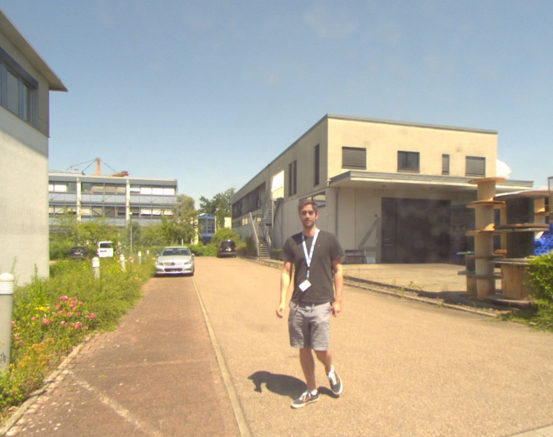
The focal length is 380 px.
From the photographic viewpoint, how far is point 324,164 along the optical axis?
23892 millimetres

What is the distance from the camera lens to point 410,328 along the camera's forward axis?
6.88 metres

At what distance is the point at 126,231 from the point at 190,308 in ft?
119

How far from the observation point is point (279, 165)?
1371 inches

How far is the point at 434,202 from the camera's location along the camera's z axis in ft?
82.7

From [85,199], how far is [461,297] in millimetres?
50390

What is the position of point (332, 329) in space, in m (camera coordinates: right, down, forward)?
(0.49, 0.98, 3.25)

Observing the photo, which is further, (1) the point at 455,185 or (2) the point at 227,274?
(1) the point at 455,185

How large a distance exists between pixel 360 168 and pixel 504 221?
1539 cm

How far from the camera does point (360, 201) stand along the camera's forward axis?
2356cm

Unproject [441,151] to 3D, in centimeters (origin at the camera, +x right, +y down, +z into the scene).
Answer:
(1089, -433, 2509)

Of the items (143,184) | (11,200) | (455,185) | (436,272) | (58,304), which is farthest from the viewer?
(143,184)

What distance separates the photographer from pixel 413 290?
38.3 feet

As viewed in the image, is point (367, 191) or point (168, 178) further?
point (168, 178)

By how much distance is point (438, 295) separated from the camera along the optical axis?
415 inches

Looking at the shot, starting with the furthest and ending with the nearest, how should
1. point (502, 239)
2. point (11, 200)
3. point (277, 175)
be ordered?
1. point (277, 175)
2. point (11, 200)
3. point (502, 239)

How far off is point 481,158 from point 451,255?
7.00 metres

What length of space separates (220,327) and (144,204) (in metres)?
48.1

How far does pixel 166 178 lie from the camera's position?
54986 mm

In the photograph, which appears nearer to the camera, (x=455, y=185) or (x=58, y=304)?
(x=58, y=304)

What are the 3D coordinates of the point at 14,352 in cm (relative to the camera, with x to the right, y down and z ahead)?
(-340, 174, 485)

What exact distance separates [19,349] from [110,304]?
127 inches

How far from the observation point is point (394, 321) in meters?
7.56
